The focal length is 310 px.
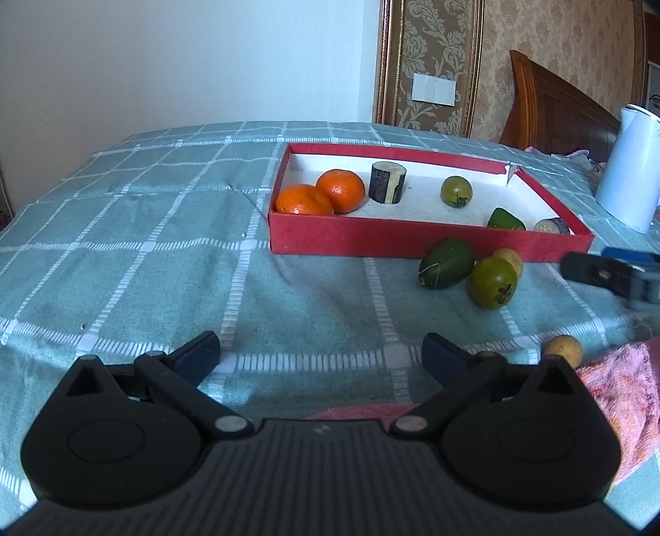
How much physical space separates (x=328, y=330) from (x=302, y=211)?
0.284 ft

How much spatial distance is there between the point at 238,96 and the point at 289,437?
878mm

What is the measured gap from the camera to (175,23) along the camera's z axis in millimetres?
562

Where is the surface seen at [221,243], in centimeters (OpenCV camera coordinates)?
(-7.7, -1.3, 22.8)

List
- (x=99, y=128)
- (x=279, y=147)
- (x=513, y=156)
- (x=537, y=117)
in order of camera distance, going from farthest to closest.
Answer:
(x=537, y=117)
(x=99, y=128)
(x=513, y=156)
(x=279, y=147)

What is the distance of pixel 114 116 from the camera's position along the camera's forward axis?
648 mm

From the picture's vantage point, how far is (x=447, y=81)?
2.625 ft

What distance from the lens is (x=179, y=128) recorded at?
0.588 m

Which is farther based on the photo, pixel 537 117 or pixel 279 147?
pixel 537 117

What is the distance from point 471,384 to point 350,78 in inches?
36.83

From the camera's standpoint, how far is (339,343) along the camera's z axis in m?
0.159

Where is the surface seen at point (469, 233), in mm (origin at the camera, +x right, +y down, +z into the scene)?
(107, -20, 205)

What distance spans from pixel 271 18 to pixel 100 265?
79.7cm

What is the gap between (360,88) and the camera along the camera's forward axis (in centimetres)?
81.8

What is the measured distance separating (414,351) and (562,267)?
0.188 m

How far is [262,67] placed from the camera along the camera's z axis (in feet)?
2.354

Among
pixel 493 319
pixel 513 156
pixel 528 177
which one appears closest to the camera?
pixel 493 319

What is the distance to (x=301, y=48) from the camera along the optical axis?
0.713 m

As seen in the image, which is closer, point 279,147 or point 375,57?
point 279,147

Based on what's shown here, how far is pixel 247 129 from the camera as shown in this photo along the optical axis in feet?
1.790

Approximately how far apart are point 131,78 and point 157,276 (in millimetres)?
770

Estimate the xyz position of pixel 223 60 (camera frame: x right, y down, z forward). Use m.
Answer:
(-0.266, -0.543, 0.673)

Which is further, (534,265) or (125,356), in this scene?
(534,265)
